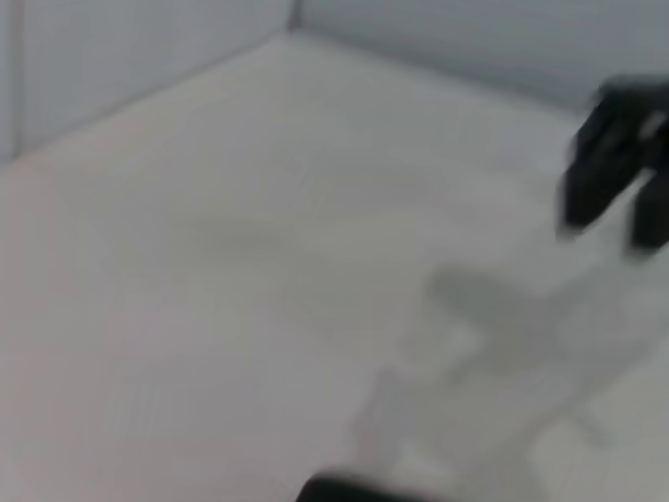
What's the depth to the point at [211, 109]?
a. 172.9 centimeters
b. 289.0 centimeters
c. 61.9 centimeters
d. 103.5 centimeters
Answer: c. 61.9 centimeters
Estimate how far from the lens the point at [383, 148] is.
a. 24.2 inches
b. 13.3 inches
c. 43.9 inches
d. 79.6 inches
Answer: a. 24.2 inches
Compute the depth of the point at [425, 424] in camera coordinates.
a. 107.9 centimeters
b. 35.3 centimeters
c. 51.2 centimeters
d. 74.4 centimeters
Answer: b. 35.3 centimeters
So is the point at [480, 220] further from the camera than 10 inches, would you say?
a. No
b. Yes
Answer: b. Yes
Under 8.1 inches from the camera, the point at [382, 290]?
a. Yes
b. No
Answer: b. No
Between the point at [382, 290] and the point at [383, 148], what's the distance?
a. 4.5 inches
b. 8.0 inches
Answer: b. 8.0 inches
